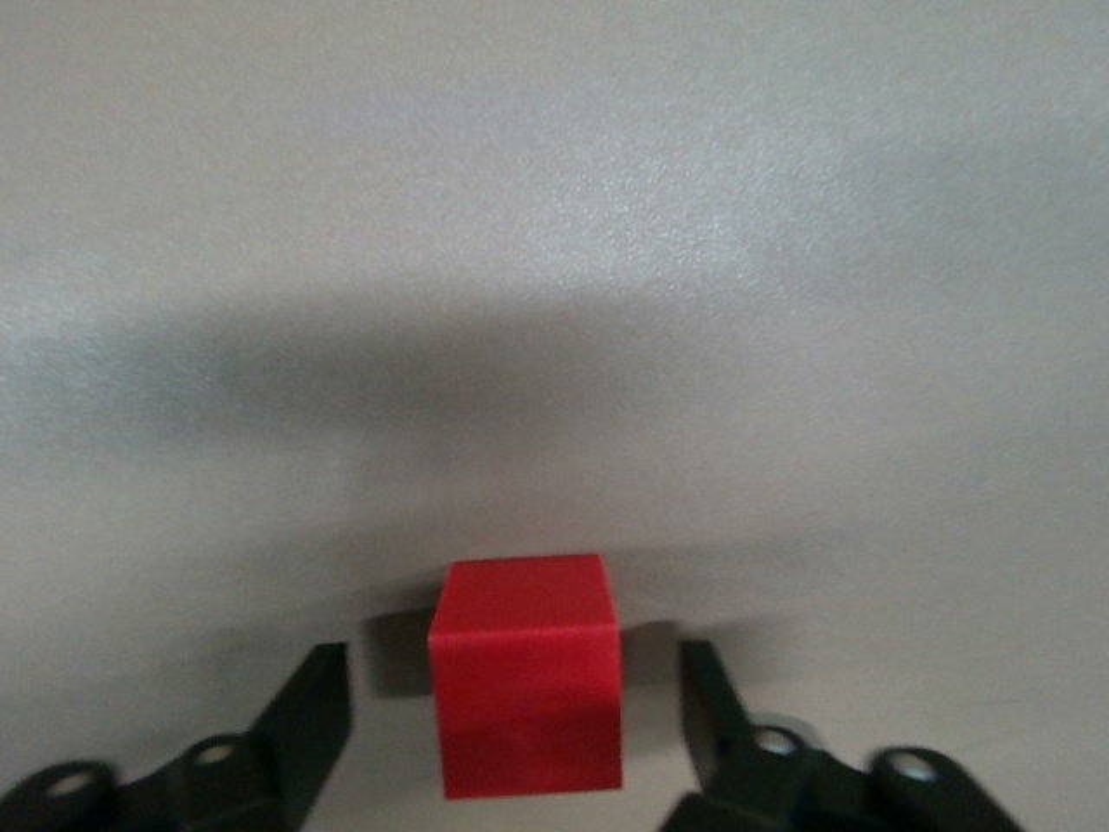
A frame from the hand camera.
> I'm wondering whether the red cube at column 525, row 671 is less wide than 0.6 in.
Nope.
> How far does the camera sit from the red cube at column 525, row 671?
I'd say 0.124 m.
